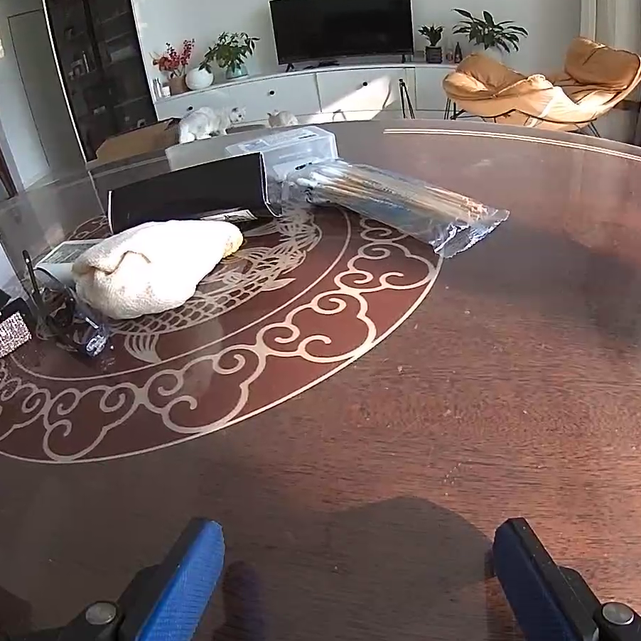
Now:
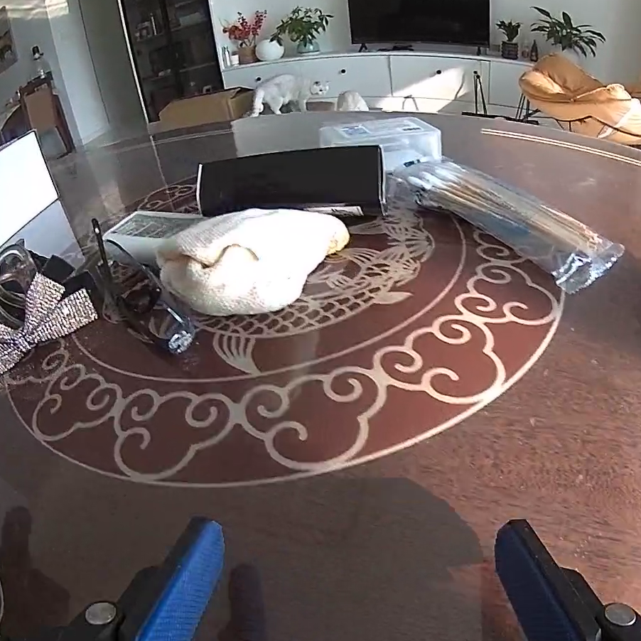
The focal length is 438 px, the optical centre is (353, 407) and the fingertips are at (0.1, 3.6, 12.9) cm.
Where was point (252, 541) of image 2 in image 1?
[153, 500]
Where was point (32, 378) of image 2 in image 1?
out of view
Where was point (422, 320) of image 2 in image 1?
[303, 298]
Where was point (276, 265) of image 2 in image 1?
[169, 267]
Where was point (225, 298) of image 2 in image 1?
[126, 299]
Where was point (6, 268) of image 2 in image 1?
out of view
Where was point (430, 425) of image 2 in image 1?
[302, 382]
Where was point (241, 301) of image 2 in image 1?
[140, 300]
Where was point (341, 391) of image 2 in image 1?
[227, 366]
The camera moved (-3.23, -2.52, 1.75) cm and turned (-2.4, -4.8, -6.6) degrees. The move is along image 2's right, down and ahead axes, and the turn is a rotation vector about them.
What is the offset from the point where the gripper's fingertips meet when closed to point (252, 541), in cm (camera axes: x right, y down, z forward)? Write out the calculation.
Match in image 1: (153, 500)
Lens distortion: noticeable, but triangulation still works here
Without the rotation = (153, 500) rotated by (2.4, 4.8, 6.6) degrees = (189, 458)
Parallax in y = 458 - 541 = -83 px
Pixels from centre = 458 - 407 = 51 px
Depth = (focal length × move down - pixels from centre × move ahead) / parallax = (438 × (-2.52) - 51 × 1.75) / (-83) = (-1103.76 - 89.25) / (-83) = -1193.01 / (-83) = 14.4 cm
Right of the camera ≈ -3.5 cm
Down from the camera ≈ 4.6 cm
From the fingertips = (right, down, depth) - fingertips = (-3.5, 4.6, 14.4) - (0.1, 3.6, 12.9) = (-3.6, 1.0, 1.5) cm
Would the fingertips close on that exact spot? maybe
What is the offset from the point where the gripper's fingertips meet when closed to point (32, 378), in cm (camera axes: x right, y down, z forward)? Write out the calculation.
Match in image 1: out of view, so can't triangulate
Depth by eye ≈ 19.7 cm
Right of the camera ≈ -18.1 cm
Down from the camera ≈ -1.7 cm
From the fingertips = (right, down, depth) - fingertips = (-18.1, -1.7, 19.7) - (0.1, 3.6, 12.9) = (-18.2, -5.3, 6.8) cm
Would the fingertips close on that exact spot? no
